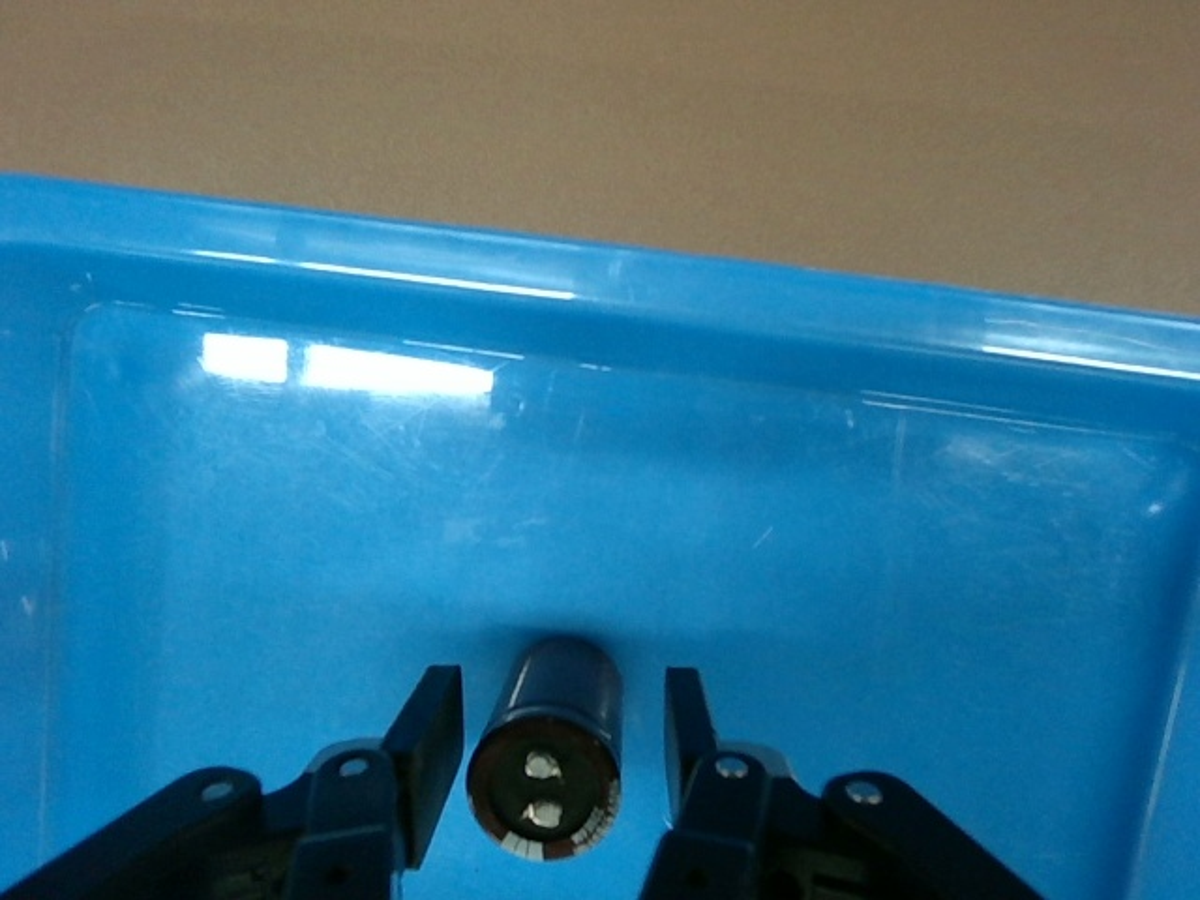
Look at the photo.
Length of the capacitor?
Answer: about 50 mm
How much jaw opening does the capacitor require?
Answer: about 28 mm
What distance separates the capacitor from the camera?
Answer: about 140 mm
